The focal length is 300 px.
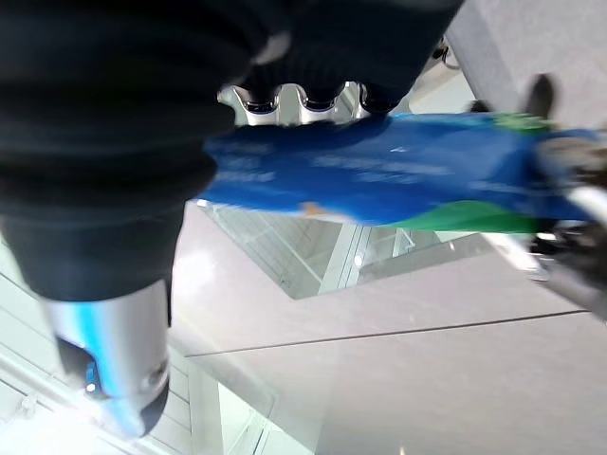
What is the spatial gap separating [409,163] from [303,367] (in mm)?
1114

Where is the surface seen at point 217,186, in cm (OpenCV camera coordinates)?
(-3.4, -2.7, 14.2)

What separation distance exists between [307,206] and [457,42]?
44.4cm

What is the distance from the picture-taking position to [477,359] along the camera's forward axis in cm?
78.6

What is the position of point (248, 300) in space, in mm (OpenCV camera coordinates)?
(-129, 187, 963)

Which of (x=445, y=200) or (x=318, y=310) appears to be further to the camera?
(x=318, y=310)

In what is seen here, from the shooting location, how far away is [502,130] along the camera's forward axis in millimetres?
118

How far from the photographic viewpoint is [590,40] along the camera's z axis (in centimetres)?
34.6

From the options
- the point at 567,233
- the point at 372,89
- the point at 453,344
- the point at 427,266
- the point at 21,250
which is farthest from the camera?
the point at 453,344

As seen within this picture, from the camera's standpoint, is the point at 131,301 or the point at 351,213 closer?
the point at 131,301

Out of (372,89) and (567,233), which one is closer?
(372,89)

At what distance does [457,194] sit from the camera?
12.3 cm

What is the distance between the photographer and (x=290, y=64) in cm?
8.7

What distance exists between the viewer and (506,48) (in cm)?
38.9

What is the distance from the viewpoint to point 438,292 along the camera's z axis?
693 millimetres

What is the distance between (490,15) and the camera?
374 millimetres

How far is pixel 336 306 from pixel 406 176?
2.505 feet

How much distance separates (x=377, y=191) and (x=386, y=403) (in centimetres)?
118.7

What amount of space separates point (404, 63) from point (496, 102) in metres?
0.465

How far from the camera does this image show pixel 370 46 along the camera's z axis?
3.17 inches

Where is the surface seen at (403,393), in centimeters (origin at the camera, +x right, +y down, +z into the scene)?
(38.8, 51.1, 100.8)

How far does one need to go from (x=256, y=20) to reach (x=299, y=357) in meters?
1.118

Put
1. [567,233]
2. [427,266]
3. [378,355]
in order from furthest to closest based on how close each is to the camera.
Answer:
[378,355]
[427,266]
[567,233]
